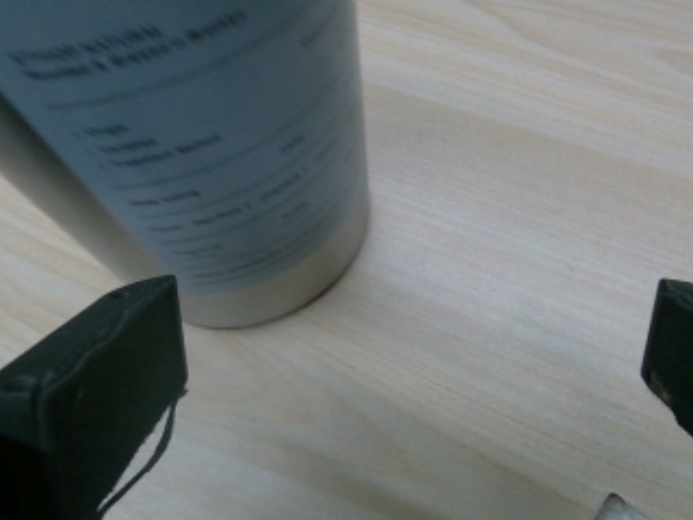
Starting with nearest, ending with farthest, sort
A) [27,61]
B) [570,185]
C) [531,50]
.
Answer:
1. [27,61]
2. [570,185]
3. [531,50]

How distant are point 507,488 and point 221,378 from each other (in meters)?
0.08

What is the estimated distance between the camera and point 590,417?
4.88 inches

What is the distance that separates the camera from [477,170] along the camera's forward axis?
16.7cm

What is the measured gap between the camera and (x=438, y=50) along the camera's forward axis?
20.0 cm

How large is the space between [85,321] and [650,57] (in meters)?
0.22

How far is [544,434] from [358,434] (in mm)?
50

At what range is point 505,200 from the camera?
160 mm

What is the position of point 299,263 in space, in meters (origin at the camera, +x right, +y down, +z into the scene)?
(-0.012, 0.001, 0.126)

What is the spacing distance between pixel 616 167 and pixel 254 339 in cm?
13.7

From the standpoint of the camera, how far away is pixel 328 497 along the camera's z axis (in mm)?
121

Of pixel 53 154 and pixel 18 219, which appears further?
pixel 18 219

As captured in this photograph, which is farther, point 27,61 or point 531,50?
point 531,50

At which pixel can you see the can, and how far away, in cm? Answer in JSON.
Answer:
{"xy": [204, 152], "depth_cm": 8.4}

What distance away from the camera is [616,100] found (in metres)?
0.18

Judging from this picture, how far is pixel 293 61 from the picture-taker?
81 millimetres

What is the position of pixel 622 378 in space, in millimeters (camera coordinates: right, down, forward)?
(78, 33, 128)

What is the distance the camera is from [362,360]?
0.14 m
